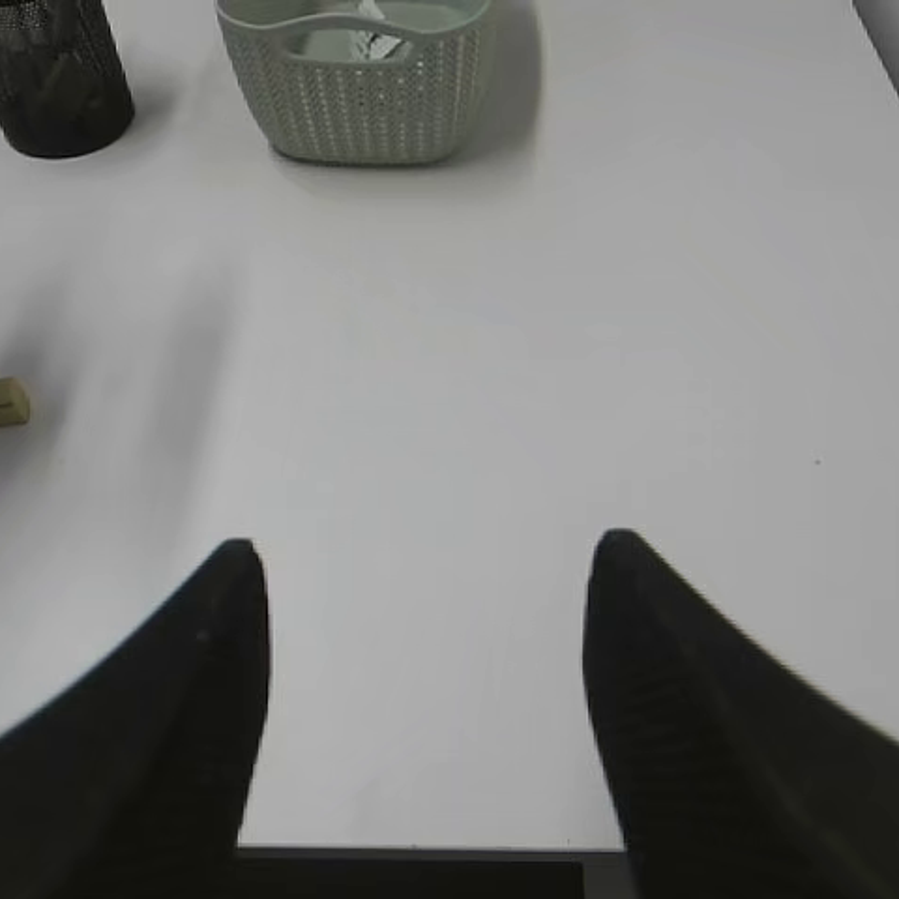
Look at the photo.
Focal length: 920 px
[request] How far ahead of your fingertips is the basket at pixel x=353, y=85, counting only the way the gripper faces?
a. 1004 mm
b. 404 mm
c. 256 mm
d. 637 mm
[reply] b. 404 mm
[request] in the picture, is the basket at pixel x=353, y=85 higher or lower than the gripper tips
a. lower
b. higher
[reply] b. higher
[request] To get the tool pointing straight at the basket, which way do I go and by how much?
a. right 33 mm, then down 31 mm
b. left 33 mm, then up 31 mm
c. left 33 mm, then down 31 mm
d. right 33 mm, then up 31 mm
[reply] b. left 33 mm, then up 31 mm
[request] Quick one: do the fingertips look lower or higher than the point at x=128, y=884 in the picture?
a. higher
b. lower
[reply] a. higher
